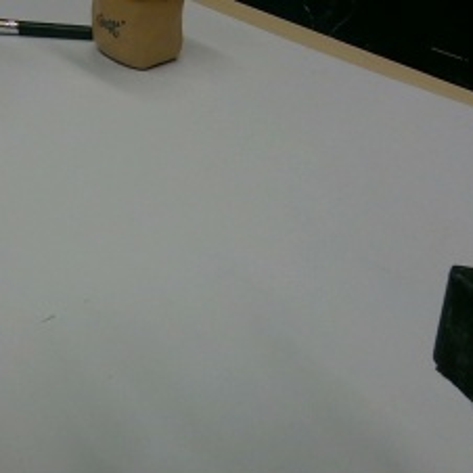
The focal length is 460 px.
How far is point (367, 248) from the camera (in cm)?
25.4
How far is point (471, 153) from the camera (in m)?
0.330
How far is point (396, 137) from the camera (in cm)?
34.1
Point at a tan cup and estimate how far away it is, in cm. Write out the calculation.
Pixel: (137, 26)
Opposite edges: (93, 34), (181, 34)
Apparent size = 181 - 93 = 88 px
Actual size: about 7.8 cm
Distance from the camera = focal length * actual size / apparent size = 460 * 7.8 / 88 = 40.8 cm
